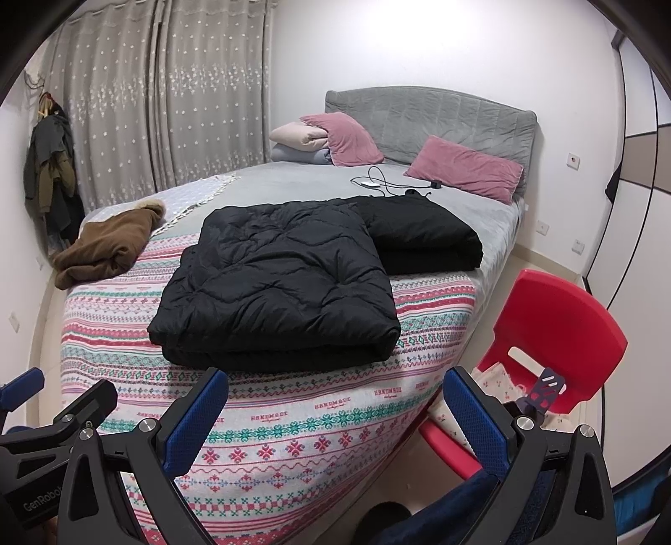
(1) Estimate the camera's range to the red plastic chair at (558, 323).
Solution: The red plastic chair at (558, 323) lies at roughly 33.7 centimetres from the camera.
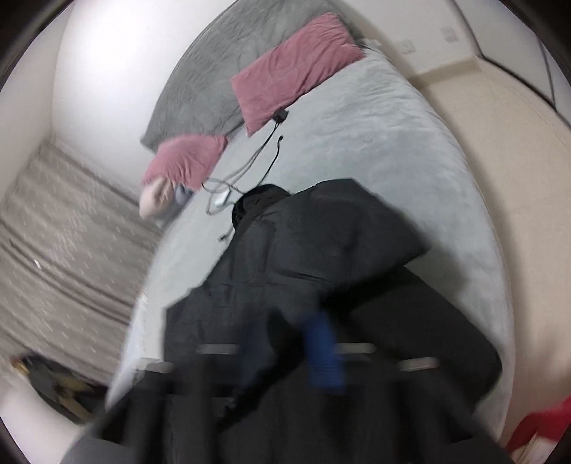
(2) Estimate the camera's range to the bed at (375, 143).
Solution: The bed at (375, 143) lies at roughly 28.8 centimetres from the camera.
